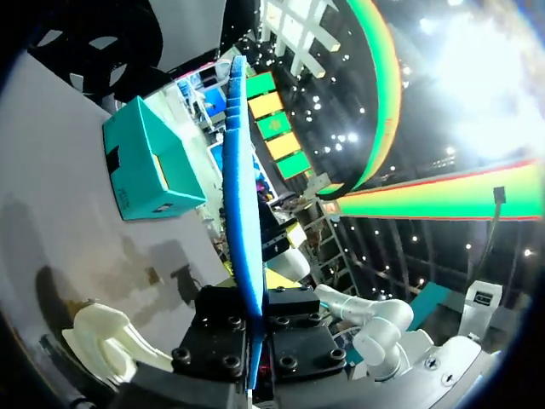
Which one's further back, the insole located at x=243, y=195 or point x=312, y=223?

The more distant is point x=312, y=223.

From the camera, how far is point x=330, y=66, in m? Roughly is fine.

I'd estimate 3.71 m.

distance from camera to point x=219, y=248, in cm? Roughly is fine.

It's about 274 cm away.

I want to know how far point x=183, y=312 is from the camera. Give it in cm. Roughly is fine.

Approximately 37 cm.

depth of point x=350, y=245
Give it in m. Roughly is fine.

It's roughly 6.51 m from the lens.

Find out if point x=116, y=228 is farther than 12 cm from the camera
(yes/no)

yes

